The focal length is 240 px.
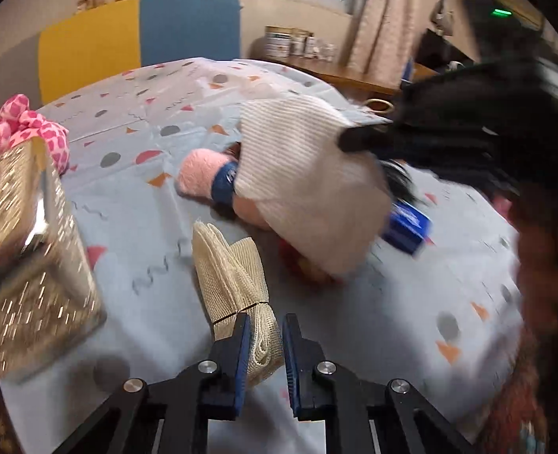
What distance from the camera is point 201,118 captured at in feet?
1.205

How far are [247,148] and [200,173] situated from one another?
5.8 cm

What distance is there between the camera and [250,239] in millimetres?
164

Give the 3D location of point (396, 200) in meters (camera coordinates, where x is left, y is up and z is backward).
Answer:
(-0.137, 0.034, -0.261)

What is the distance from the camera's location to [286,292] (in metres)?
0.189

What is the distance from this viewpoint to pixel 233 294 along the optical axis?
131 millimetres

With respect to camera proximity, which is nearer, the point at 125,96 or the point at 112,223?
the point at 112,223

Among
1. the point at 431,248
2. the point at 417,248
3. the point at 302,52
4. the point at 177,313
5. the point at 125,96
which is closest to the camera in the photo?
the point at 177,313

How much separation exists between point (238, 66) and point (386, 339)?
666 mm

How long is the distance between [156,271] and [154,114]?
13.81 inches

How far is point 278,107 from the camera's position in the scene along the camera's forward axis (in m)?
0.208

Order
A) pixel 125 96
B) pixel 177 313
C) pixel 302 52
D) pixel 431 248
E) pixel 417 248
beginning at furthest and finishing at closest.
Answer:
pixel 302 52, pixel 125 96, pixel 431 248, pixel 417 248, pixel 177 313

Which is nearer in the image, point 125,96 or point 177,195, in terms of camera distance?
point 177,195

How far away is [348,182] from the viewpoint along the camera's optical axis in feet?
0.562

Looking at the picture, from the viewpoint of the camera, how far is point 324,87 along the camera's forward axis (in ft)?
2.116

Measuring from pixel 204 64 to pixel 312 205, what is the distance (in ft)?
1.804

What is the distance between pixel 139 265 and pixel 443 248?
343 mm

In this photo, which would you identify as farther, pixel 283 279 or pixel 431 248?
pixel 431 248

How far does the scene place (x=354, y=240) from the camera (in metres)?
0.179

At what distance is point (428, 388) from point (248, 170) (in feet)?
0.810

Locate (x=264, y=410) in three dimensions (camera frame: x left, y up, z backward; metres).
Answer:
(0.008, -0.115, -0.122)

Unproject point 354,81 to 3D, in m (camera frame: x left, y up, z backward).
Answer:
(-0.310, 0.604, -0.834)

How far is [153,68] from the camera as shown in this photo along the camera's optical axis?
550 mm
